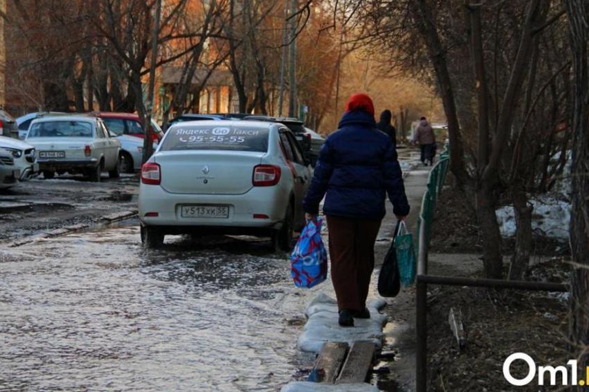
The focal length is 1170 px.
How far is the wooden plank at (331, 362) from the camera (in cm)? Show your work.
Edges: (338, 342), (320, 382)
True size ≈ 26.9 cm
Apparent size = √((338 - 320)² + (382 - 342)²) = 44 px
Distance from the camera = focal length · true size / apparent size = 1170 · 26.9 / 44 = 715.3 cm
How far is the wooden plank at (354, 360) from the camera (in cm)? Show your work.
Edges: (368, 341), (350, 383)
True size ≈ 27.8 cm
Apparent size = √((368 - 350)² + (383 - 341)²) = 46 px
Distance from the camera = focal length · true size / apparent size = 1170 · 27.8 / 46 = 707.1 cm
